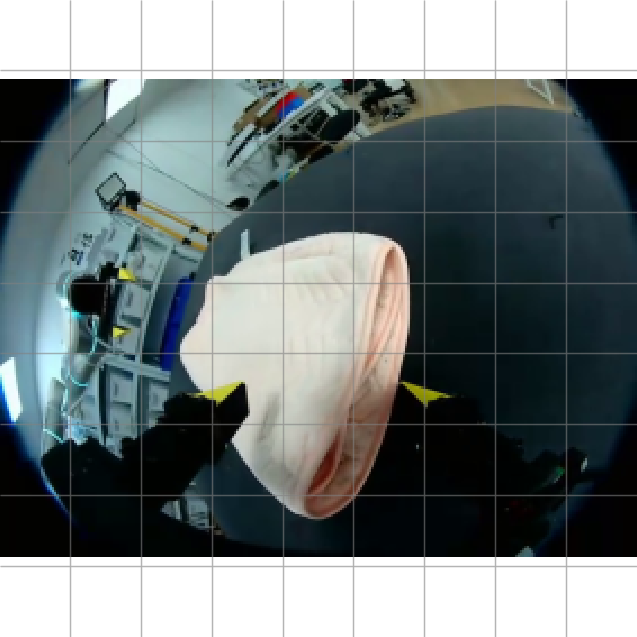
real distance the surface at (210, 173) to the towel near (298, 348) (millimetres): 2762
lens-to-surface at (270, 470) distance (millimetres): 109
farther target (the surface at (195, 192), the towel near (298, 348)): surface at (195, 192)
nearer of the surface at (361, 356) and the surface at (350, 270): surface at (361, 356)
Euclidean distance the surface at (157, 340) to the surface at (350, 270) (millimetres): 2306
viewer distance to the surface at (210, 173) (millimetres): 1816
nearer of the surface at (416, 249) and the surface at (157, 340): surface at (416, 249)
